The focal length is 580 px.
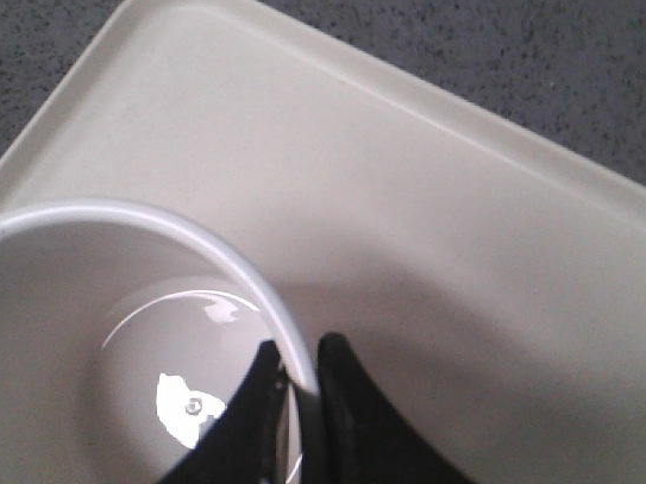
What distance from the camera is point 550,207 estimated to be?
8.80 inches

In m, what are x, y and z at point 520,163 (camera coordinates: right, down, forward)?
(0.076, -0.030, 0.228)

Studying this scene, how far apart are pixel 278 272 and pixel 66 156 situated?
112 millimetres

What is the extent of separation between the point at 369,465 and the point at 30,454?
0.405ft

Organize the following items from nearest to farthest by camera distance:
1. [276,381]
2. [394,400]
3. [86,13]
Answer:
[276,381], [394,400], [86,13]

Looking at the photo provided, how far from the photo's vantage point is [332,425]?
3.23 inches

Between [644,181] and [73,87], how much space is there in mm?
236

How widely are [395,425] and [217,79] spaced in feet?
0.680

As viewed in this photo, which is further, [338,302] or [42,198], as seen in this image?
[42,198]

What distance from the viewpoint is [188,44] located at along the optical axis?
10.36 inches

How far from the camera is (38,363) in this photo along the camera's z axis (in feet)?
0.528

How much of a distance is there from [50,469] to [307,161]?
0.465 ft

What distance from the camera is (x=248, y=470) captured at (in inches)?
2.82

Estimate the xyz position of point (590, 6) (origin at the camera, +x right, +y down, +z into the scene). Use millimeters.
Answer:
(111, -98, 247)

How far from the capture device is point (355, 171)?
0.777 ft

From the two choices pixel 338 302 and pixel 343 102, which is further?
pixel 343 102

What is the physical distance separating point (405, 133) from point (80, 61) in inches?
5.75

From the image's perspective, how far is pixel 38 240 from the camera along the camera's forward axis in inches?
4.84

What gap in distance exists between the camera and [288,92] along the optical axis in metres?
0.250

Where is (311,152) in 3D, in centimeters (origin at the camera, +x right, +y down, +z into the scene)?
(-0.5, -3.7, 24.1)

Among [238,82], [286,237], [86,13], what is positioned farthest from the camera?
[86,13]

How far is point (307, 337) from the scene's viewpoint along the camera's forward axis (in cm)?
22.2
